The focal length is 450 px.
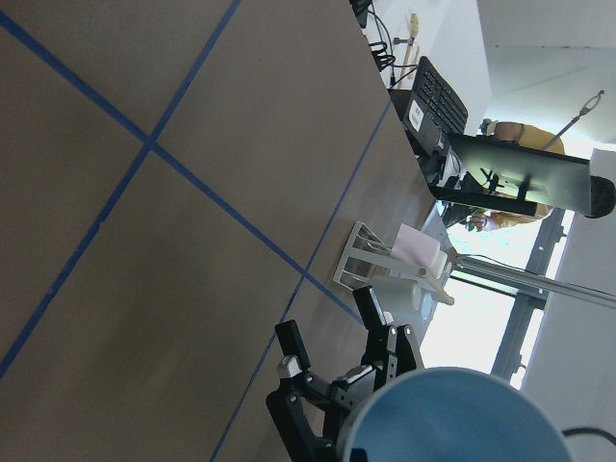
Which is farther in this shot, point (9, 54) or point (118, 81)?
point (118, 81)

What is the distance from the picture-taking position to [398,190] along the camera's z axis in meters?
1.04

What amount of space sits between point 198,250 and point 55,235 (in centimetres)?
18.6

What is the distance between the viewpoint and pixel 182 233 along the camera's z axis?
56.1 cm

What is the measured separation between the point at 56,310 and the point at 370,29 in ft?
2.71

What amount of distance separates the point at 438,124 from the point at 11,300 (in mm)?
1175

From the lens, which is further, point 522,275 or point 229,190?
point 522,275

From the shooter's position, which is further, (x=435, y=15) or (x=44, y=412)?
(x=435, y=15)

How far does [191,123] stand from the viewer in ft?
1.75

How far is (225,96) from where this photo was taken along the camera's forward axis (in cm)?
56.3

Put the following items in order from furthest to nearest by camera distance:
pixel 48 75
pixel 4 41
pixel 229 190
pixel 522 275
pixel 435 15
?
pixel 522 275 → pixel 435 15 → pixel 229 190 → pixel 48 75 → pixel 4 41

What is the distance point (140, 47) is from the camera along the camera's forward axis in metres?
0.46

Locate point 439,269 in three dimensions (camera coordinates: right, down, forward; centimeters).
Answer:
(26.1, 7.1, 89.3)

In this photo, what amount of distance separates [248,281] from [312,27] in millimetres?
393

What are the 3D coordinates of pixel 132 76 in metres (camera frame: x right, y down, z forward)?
(-0.181, -0.162, 0.460)

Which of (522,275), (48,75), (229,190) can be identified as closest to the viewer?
(48,75)

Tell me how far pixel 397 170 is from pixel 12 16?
78.4 centimetres

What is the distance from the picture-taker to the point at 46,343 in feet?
1.50

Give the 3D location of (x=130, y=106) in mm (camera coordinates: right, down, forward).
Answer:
(-186, -133, 466)

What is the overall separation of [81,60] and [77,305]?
0.25 m

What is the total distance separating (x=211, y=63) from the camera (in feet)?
1.75

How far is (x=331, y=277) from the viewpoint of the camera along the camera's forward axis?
34.86 inches

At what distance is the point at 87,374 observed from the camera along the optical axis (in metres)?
0.50
